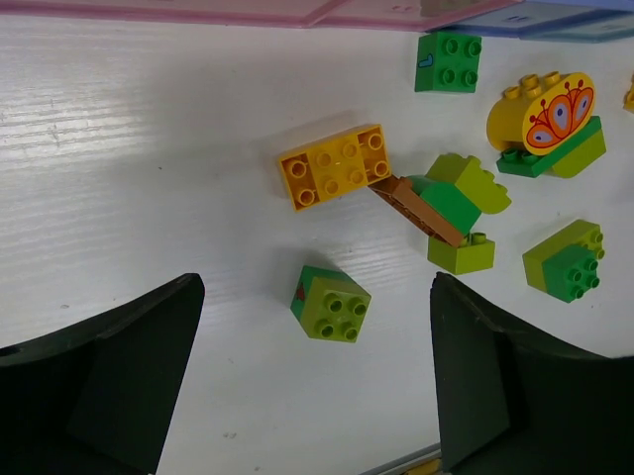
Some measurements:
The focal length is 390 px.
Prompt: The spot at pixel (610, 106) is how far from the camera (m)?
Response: 0.30 m

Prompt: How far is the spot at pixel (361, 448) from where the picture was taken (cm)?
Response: 32 cm

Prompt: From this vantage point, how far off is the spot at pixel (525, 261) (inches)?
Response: 13 in

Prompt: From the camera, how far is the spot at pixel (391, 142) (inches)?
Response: 10 in

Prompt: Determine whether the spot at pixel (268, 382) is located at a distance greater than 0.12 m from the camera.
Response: yes

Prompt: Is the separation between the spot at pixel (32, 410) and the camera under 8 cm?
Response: yes

